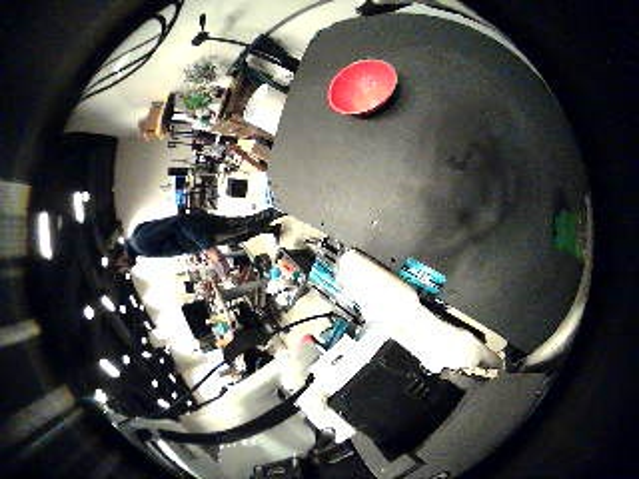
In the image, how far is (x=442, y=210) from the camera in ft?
0.755

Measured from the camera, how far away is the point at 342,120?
0.338 metres

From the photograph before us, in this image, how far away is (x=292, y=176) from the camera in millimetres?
469

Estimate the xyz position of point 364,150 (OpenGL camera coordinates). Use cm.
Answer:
(10.7, 18.9, -31.4)

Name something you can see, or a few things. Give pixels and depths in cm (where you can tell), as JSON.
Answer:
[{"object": "table", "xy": [440, 180], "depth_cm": 22.6}, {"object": "red bowl", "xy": [362, 86]}]

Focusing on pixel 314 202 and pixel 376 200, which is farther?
pixel 314 202

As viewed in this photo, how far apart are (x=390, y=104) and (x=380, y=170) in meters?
0.161

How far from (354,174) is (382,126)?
0.416ft

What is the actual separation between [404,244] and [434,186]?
0.408ft

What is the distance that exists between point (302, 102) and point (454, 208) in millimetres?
530

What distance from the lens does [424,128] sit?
0.225m

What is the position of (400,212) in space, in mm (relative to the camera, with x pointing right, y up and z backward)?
(164, 44, -281)

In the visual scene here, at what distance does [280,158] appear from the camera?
1.650ft

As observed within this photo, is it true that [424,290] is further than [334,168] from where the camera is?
No

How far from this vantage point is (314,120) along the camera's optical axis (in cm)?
39.4

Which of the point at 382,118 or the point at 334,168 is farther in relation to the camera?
the point at 334,168

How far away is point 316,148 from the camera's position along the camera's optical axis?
0.400m

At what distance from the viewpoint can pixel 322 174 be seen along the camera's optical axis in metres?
0.396
